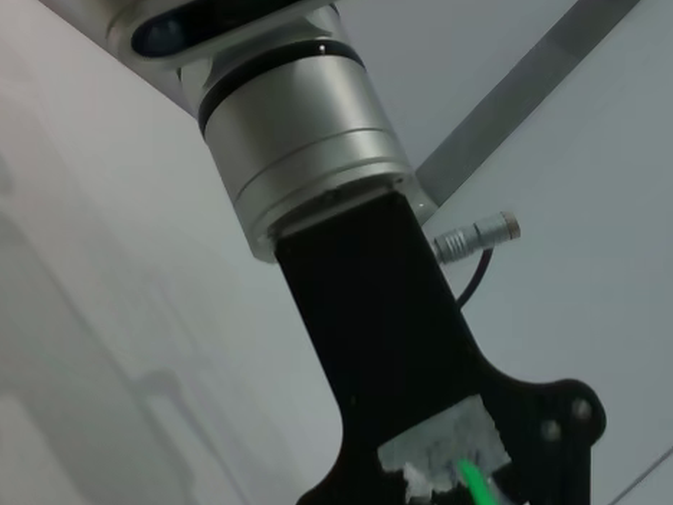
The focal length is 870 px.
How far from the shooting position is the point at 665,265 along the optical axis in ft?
2.630

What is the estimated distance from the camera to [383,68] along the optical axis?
891 millimetres

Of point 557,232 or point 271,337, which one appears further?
point 557,232

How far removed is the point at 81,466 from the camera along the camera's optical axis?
13.25 inches

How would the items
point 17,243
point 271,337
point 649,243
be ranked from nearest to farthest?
point 17,243, point 271,337, point 649,243

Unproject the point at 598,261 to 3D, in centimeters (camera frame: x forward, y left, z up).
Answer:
(85.9, -26.1, -0.9)

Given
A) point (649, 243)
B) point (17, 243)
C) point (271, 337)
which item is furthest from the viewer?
point (649, 243)

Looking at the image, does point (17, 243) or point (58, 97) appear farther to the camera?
point (58, 97)

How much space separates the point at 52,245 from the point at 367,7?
1.588 feet

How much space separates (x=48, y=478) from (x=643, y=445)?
1.866 feet

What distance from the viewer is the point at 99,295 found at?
44.3 centimetres

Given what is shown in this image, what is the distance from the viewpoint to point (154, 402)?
41.1 cm

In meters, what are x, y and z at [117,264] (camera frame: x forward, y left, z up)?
(0.482, 0.120, -0.006)

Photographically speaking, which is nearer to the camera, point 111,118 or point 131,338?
point 131,338

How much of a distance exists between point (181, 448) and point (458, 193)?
0.703 metres

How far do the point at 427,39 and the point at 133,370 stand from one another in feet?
1.899

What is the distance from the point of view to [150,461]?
1.224 ft

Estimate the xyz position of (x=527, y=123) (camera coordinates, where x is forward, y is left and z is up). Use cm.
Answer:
(102.2, -22.6, 15.3)

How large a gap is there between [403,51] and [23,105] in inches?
17.74

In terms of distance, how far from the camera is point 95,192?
0.526m

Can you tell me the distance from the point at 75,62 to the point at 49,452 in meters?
0.416

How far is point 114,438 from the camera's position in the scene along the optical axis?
36.8 cm

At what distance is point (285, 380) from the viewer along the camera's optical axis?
1.809ft
